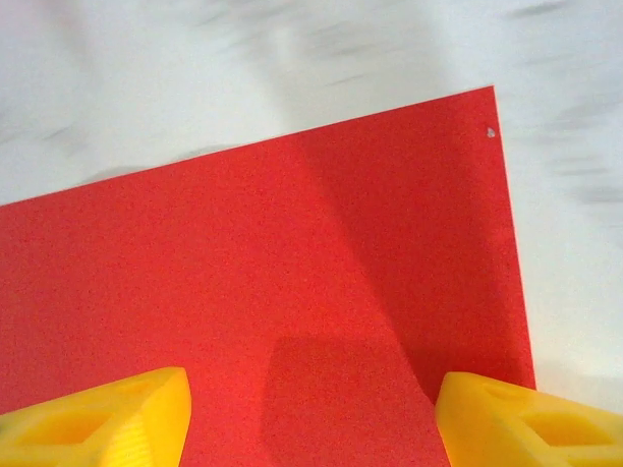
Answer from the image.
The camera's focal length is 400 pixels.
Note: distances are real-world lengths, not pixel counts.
Going straight from point 378,222 to point 276,230 covers 3 centimetres.
Going straight from point 137,417 to point 395,460 covers 6 centimetres.
Going straight from point 138,446 to point 339,32 covers 10 centimetres.
